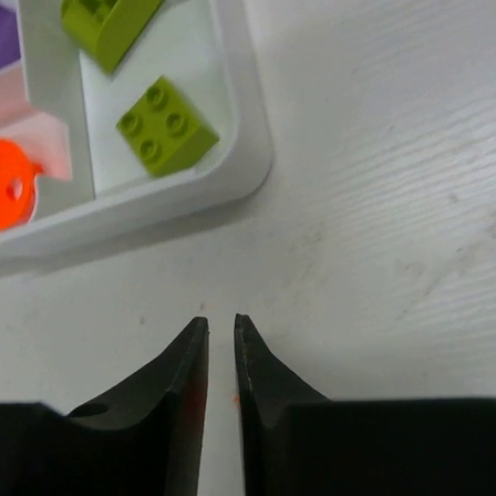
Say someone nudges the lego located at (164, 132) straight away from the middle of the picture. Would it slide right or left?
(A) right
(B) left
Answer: (B) left
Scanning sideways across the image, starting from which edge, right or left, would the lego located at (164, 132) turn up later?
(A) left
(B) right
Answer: (B) right
